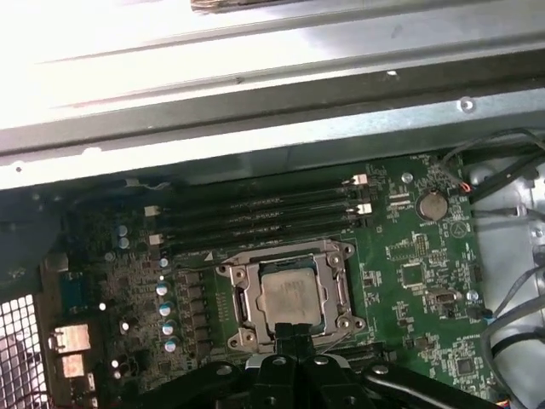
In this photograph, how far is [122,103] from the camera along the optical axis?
0.277 metres

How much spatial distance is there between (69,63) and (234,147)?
0.254 m

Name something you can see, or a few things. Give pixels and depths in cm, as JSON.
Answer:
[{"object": "cpu cover", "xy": [327, 255], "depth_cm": 24.5}]

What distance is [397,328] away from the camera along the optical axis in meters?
0.251

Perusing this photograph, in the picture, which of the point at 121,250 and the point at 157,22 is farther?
the point at 157,22

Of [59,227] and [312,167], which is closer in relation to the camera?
[59,227]

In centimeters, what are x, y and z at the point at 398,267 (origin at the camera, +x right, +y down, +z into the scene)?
(9.5, 4.4, 25.1)

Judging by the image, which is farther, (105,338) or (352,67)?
(352,67)

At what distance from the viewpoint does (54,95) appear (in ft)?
0.903

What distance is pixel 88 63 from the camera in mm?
277

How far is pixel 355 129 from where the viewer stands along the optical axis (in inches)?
4.06

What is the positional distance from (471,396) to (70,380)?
0.816 feet

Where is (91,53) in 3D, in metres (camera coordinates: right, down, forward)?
(-0.148, -0.128, 0.277)

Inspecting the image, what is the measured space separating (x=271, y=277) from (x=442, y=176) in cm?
14.8

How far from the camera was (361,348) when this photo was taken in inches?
9.76

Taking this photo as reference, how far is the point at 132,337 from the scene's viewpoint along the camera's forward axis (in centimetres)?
24.9

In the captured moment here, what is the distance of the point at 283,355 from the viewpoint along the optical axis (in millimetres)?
117

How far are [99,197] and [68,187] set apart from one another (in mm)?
41
